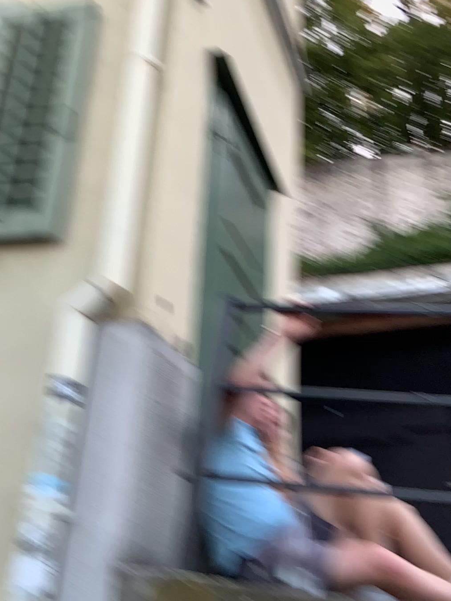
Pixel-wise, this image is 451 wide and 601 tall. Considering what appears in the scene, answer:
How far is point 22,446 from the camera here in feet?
7.57

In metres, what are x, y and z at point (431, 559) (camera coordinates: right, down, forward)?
(0.82, 1.03, 2.85)

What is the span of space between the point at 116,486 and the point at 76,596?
0.32 meters

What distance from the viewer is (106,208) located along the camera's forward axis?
2681 millimetres

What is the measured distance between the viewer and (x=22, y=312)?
254 cm

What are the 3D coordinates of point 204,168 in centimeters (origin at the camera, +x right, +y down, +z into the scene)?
(-9, -58, 311)

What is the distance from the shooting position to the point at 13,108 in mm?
2959

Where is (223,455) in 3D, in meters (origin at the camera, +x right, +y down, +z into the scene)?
(-0.01, 0.56, 2.59)

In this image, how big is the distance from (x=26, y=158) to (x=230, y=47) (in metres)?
1.42

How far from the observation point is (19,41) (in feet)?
10.5

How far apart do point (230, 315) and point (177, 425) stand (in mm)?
435

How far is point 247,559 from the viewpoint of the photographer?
2444 millimetres

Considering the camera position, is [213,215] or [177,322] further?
[213,215]

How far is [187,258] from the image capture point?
2.79 m

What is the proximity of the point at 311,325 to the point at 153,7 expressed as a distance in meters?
1.56

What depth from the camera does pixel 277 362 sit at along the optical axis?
2.50 metres

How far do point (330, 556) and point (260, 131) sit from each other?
2497 mm

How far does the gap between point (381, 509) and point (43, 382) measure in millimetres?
1361

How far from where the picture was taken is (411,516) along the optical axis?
2.93 metres
